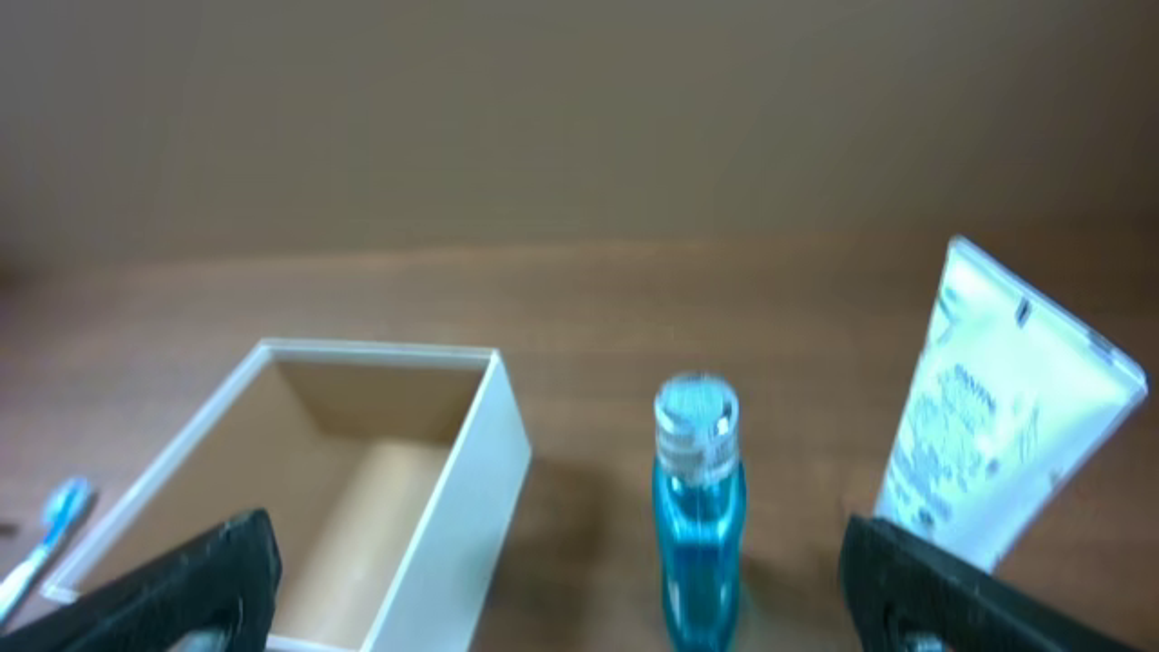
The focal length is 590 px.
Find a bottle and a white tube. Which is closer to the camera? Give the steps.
Bottle: pixel (698, 471), depth ≈ 22.1 cm
White tube: pixel (1027, 388), depth ≈ 18.8 cm
Compare the depths: 18.8 < 22.1
Closer to the camera: white tube
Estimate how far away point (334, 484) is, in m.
0.439
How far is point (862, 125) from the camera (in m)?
0.521
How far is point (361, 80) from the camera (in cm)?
56.2
